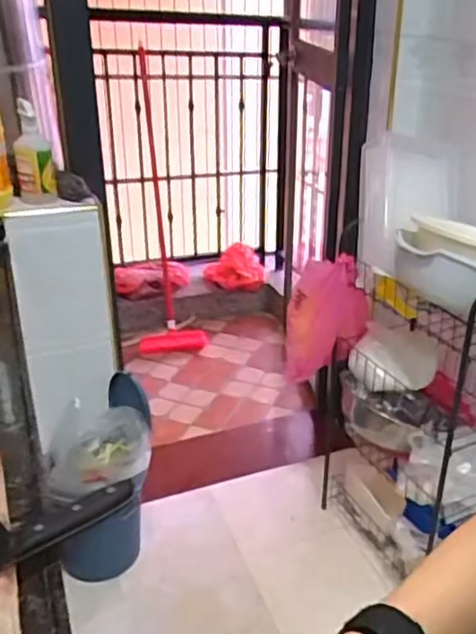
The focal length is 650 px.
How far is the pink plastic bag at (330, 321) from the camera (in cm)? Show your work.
Edge pixels: (312, 261), (310, 380)
Real size ≈ 28.5 cm
Apparent size = √((312 - 310)² + (380 - 261)²) = 119 px
Depth = focal length · real size / apparent size = 650 · 28.5 / 119 = 155.7 cm
